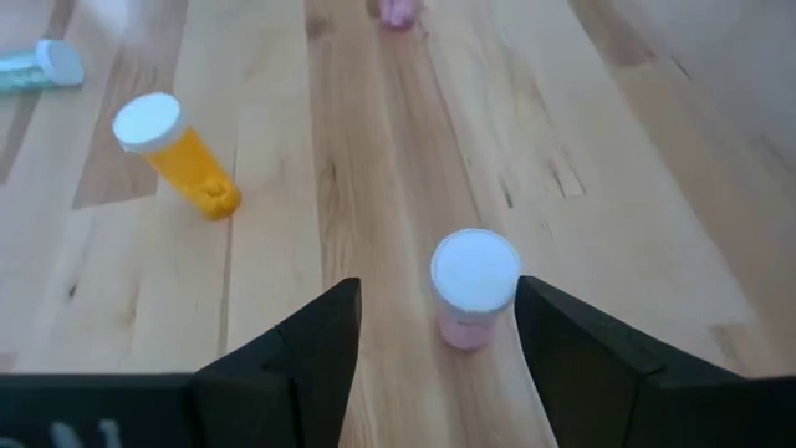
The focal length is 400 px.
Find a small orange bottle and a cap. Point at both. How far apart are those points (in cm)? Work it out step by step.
Small orange bottle: at (153, 131), depth ≈ 15.2 cm
Cap: at (56, 55), depth ≈ 24.8 cm
Offset in the image plane ≈ 14.0 cm
Depth offset = 24.8 - 15.2 = 9.6 cm
Straight-line distance = √(offset in the image plane² + depth offset²) = √(14.0² + 9.6²) = 17.0 cm
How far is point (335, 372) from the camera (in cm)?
8.0
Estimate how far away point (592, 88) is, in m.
0.23
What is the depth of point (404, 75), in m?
0.24
